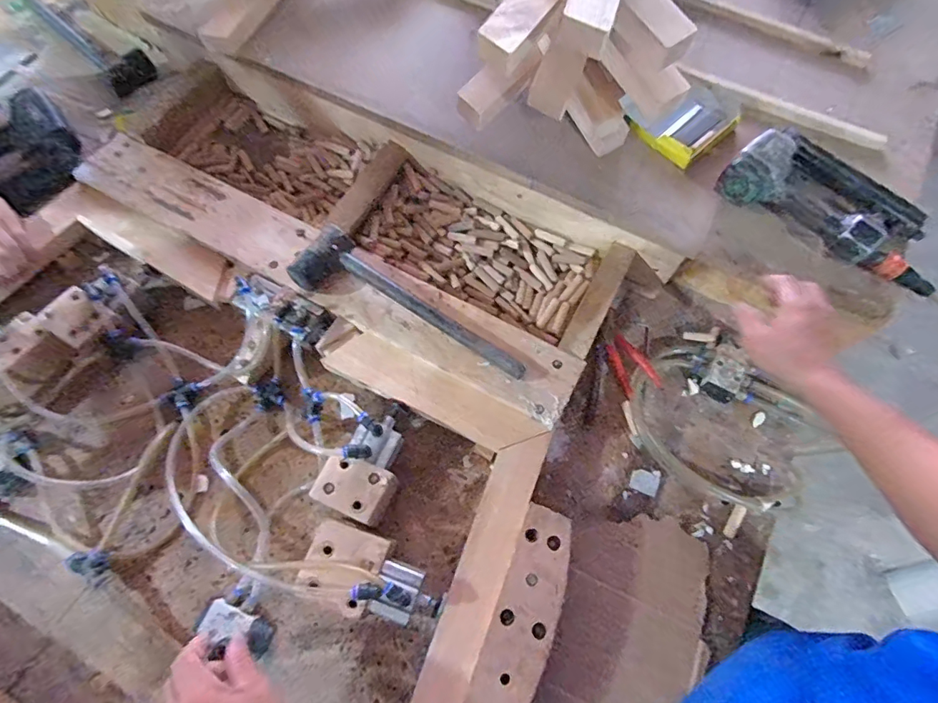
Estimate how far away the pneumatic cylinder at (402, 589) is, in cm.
51.1
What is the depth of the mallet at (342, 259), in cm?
62.2
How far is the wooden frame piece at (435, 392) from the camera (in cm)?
61.9
